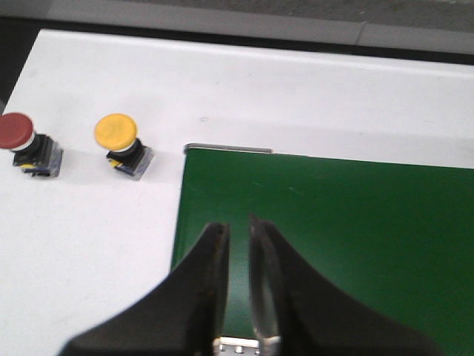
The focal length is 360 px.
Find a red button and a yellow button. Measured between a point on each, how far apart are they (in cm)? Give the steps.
Red button: at (15, 124), depth ≈ 33.3 cm
Yellow button: at (115, 130), depth ≈ 33.3 cm
Difference in the image plane ≈ 9.0 cm
Depth difference = 33.3 − 33.3 = 0.0 cm
Straight-line distance = √(difference in the image plane² + depth difference²) = √(9.0² + 0.0²) = 9.0 cm
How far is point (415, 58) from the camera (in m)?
0.469
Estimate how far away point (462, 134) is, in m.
0.419
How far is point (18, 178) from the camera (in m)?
0.389
